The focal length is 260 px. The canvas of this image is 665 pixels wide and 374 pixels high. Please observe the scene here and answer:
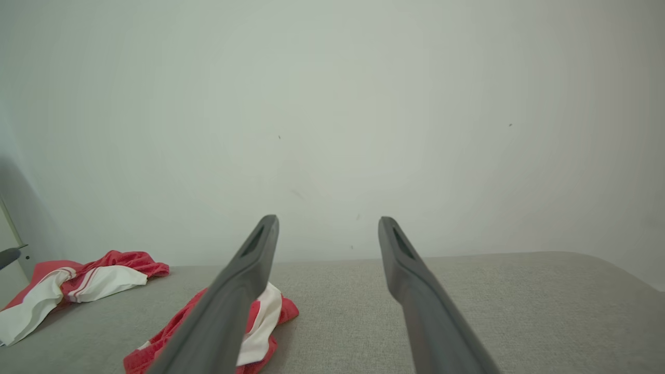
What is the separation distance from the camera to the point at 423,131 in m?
0.606

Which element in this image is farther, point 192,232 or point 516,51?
point 192,232

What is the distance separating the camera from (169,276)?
1.627 ft

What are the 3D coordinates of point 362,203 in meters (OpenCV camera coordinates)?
(0.082, 0.047, 0.682)

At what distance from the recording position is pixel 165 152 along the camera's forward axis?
2.463ft

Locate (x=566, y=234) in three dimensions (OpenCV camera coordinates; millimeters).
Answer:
(578, 119, 613)

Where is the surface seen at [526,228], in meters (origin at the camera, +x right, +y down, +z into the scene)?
(0.483, 0.106, 0.625)

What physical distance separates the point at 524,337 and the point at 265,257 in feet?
1.001

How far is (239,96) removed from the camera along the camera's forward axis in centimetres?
67.0

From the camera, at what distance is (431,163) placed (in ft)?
2.039

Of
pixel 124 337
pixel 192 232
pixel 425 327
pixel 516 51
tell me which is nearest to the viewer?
pixel 425 327

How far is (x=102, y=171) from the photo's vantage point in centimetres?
80.9

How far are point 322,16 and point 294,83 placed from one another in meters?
0.161

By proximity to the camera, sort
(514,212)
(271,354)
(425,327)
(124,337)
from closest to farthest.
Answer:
(425,327)
(271,354)
(124,337)
(514,212)

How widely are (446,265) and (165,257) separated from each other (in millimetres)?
874

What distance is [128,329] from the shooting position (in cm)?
34.2

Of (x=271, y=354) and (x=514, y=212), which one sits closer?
(x=271, y=354)

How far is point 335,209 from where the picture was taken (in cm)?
69.9

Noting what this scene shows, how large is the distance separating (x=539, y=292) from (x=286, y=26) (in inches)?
27.58

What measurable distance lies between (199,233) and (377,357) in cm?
71.5

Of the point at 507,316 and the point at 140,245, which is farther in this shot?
the point at 140,245

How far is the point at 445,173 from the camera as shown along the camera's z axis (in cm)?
62.2

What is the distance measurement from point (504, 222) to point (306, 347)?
58.3cm
